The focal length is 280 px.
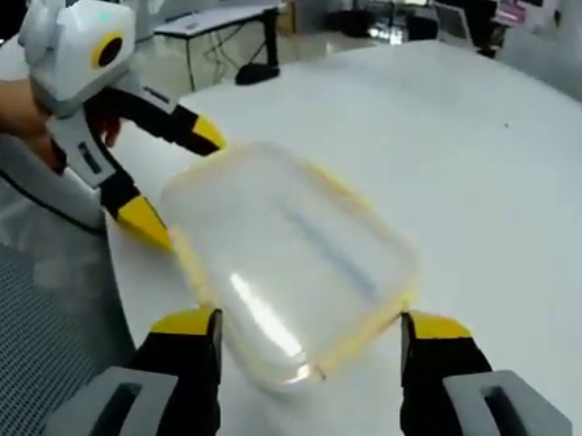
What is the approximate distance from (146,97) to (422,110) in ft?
1.303

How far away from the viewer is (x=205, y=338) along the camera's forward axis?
86 mm

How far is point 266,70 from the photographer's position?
0.527m

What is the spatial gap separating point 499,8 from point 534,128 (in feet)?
10.037

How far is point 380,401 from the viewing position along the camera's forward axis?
146mm

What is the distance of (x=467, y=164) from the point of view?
29.2cm

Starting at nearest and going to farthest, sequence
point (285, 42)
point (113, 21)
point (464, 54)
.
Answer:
point (113, 21), point (464, 54), point (285, 42)

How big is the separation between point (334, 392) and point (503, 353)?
13.1cm

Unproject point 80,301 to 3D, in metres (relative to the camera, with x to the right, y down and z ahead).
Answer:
(-0.201, 0.085, 0.202)

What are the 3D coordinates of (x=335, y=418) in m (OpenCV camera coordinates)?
(0.026, 0.129, 0.143)

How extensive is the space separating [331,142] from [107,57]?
0.275m

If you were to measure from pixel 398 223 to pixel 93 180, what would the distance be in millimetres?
248

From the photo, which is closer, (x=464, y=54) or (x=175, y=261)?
(x=175, y=261)

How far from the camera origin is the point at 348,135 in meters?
0.350

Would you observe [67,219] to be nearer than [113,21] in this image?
No

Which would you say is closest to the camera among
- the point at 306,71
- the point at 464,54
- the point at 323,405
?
the point at 323,405

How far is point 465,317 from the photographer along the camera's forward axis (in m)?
0.174

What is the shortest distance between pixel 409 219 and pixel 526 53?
0.977 m

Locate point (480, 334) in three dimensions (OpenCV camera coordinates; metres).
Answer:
(0.140, 0.093, 0.162)

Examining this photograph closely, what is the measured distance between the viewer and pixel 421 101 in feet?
1.365

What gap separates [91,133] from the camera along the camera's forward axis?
5.75 inches

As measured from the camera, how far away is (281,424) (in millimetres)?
143

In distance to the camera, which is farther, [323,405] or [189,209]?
[189,209]
